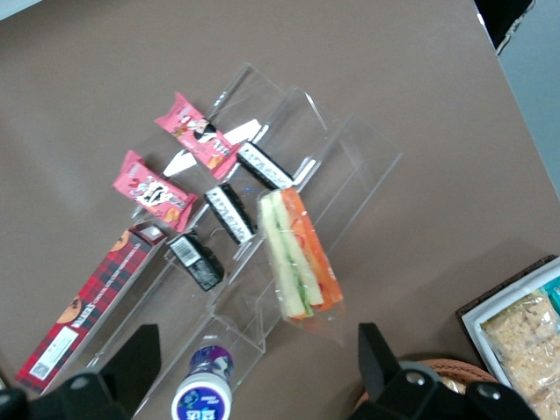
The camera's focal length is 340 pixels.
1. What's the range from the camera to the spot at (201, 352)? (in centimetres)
It's roughly 38.1 centimetres from the lens.
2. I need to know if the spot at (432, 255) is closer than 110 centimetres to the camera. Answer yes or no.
yes
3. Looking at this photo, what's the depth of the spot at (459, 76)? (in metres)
0.546 metres, roughly.
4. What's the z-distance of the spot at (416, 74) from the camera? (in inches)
21.4 inches or so.
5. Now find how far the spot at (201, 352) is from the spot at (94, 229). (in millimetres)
It comes to 280 millimetres.
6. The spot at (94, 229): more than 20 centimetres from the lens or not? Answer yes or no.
yes
